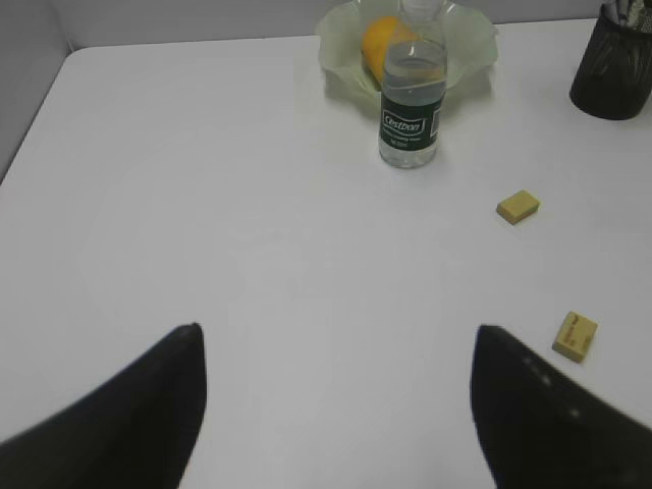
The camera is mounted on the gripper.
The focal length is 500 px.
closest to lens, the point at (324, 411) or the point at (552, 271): The point at (324, 411)
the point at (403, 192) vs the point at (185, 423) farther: The point at (403, 192)
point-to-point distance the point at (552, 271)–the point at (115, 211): 16 in
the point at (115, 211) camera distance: 19 in
